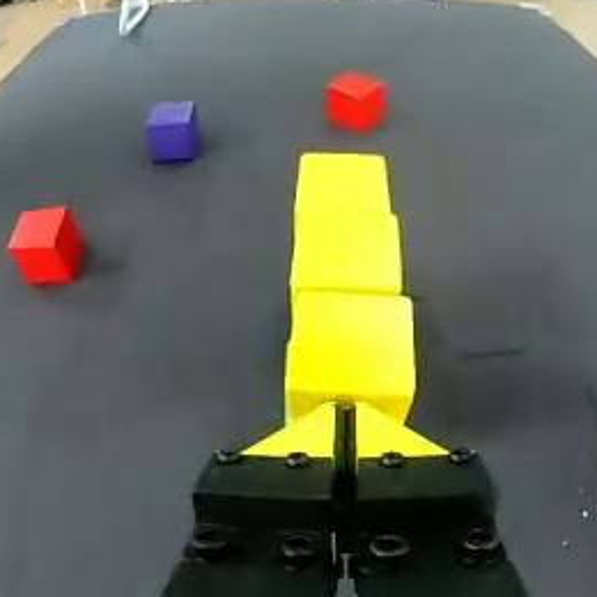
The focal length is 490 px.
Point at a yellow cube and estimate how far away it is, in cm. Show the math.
Location: (352, 350)
Opposite edges: (288, 355), (414, 358)
Size in the image = sqrt((414 - 288)^2 + (358 - 355)^2) = 126 px
True size: about 3.0 cm
Distance = focal length * true size / size in the image = 490 * 3.0 / 126 = 11.7 cm
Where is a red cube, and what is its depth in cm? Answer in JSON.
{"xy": [44, 246], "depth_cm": 20.9}
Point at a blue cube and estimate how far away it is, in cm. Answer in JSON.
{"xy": [173, 134], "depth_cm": 29.6}
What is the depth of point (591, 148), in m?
0.352
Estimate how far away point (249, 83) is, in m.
0.391
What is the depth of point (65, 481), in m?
0.153
